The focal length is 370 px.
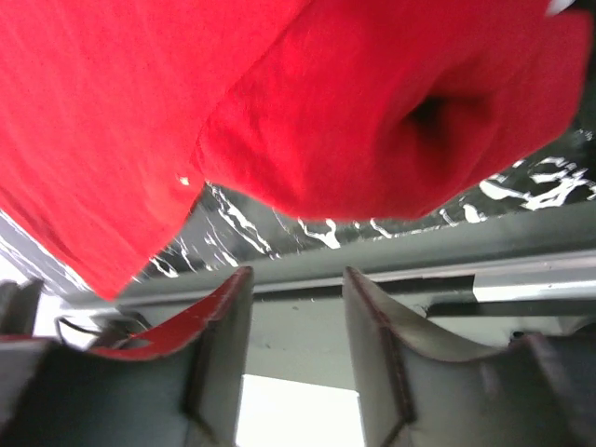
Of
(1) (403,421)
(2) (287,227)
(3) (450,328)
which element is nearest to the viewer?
(1) (403,421)

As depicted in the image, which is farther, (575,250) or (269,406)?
(269,406)

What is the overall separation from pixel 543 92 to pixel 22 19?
28.0 cm

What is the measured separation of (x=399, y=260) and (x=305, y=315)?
0.112 m

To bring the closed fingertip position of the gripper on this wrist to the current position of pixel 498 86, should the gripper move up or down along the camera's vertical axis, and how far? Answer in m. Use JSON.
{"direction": "up", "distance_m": 0.063}

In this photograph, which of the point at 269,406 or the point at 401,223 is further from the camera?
the point at 269,406

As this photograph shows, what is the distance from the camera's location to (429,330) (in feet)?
0.270

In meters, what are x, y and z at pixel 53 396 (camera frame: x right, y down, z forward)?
(-0.024, 0.016, 0.034)

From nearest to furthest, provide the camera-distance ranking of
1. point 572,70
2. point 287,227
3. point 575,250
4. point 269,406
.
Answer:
point 572,70 < point 575,250 < point 287,227 < point 269,406

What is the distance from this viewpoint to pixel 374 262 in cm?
22.0

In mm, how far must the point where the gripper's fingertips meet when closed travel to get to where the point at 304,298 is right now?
135

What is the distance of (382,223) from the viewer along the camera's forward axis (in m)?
0.196

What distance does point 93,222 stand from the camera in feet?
1.211

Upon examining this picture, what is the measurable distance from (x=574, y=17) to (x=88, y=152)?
30.9 cm

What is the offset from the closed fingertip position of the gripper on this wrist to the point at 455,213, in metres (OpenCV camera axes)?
(0.074, -0.026, 0.022)

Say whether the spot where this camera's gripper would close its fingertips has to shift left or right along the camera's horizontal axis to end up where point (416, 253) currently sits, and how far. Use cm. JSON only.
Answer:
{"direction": "right", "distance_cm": 6.5}

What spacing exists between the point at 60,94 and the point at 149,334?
249mm

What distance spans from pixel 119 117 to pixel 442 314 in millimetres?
238

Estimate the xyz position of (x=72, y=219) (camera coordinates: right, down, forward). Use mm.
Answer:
(-248, -9, 391)

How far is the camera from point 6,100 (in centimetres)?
29.2

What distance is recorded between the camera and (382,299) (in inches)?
4.11

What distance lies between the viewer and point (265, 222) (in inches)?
9.53

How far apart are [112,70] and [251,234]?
13.2 cm

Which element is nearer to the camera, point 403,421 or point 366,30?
point 403,421

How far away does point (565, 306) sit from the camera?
17.2cm

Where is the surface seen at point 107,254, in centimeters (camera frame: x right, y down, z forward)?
(-22.0, 3.1, 41.0)

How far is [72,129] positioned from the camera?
277mm
